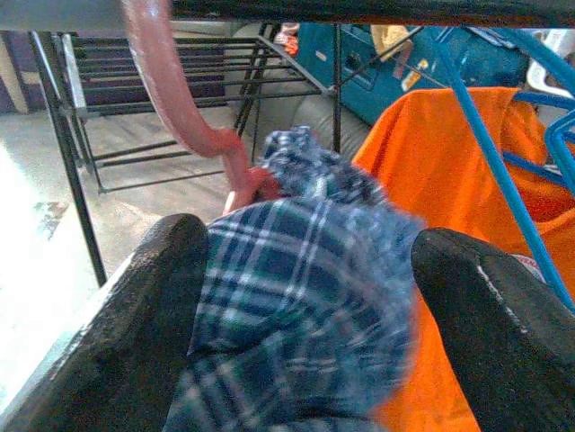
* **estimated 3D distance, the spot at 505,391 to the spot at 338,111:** 0.781 m
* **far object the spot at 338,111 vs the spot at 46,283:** the spot at 46,283
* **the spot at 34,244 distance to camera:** 1.008 m
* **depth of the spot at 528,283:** 0.068 m
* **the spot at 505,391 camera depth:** 0.064 m
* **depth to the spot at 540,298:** 0.064 m
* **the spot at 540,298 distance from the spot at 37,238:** 1.225 m
